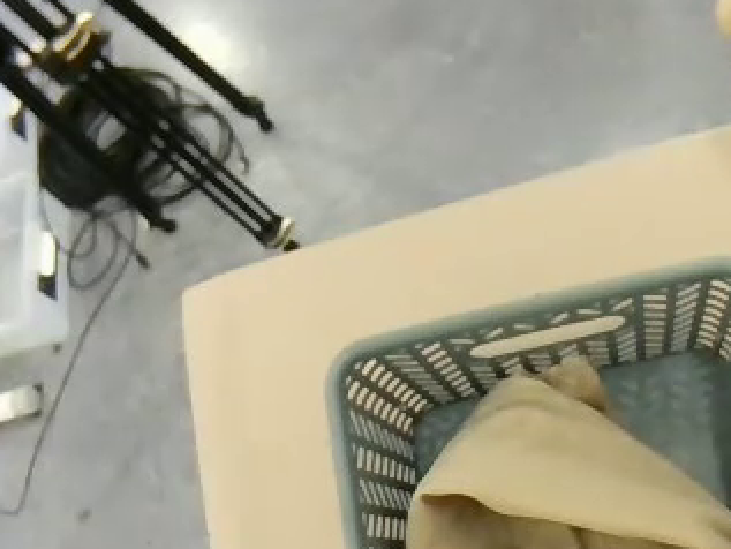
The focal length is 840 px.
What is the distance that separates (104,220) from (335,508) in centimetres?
140.2

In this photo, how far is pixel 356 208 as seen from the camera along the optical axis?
158.2cm

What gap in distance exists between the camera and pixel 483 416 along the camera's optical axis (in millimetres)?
429

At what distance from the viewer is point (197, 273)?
5.444ft

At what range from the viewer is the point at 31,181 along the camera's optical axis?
5.671ft

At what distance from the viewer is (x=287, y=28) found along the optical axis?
179.6cm

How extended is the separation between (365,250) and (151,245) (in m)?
1.228

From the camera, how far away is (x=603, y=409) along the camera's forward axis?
466 millimetres

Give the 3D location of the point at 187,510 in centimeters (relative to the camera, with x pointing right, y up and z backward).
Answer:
(-33.4, -43.3, -149.0)

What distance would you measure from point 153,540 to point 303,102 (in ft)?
3.024

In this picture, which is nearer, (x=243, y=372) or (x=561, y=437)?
(x=561, y=437)

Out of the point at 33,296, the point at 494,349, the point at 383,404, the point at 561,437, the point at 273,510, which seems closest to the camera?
the point at 561,437

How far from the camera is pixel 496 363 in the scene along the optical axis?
464 mm

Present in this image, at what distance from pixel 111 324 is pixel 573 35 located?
1092 millimetres

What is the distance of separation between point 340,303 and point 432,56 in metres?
1.173

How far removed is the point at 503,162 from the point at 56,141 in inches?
41.63

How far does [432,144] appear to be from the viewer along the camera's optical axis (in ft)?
5.159

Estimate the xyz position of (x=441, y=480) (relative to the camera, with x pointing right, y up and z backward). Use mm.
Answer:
(36, -98, -389)

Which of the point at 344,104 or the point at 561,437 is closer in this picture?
the point at 561,437

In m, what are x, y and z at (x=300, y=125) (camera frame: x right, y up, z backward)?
(-0.132, 0.305, -1.691)

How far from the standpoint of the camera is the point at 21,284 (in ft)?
5.381

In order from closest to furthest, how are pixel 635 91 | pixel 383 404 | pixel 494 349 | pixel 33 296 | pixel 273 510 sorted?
pixel 494 349 → pixel 383 404 → pixel 273 510 → pixel 635 91 → pixel 33 296

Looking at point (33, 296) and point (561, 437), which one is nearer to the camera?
point (561, 437)
